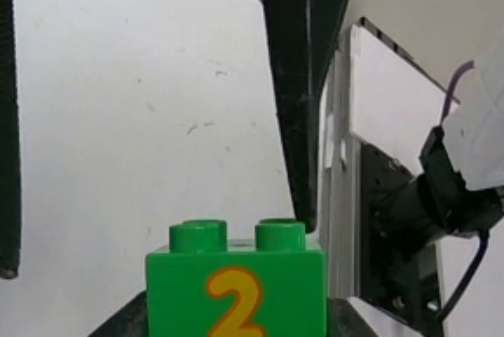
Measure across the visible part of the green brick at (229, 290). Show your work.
Actual size ~ 3.2 cm
Edges: (147, 290), (325, 290)
Apparent size = 325 - 147 = 178 px
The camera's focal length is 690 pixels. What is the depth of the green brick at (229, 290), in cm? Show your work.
Depth = focal length * actual size / apparent size = 690 * 3.2 / 178 = 12.4 cm
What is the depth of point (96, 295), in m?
0.44
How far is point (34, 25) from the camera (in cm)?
50.9
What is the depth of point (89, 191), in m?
0.47
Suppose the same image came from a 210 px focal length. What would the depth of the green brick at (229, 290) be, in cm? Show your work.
Depth = focal length * actual size / apparent size = 210 * 3.2 / 178 = 3.8 cm
